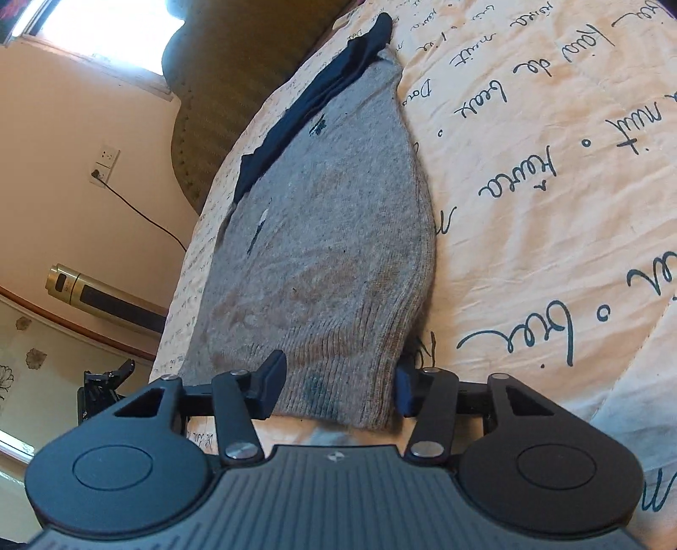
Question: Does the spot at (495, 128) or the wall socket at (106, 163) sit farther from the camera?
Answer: The wall socket at (106, 163).

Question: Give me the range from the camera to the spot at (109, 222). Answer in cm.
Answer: 103.0 centimetres.

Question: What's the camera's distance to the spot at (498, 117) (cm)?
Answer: 13.6 centimetres.

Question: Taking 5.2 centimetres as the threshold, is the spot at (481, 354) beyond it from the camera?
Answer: Yes.

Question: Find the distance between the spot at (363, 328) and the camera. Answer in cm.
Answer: 16.0 centimetres.

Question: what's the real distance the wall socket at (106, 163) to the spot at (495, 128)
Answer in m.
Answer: 1.391 metres.

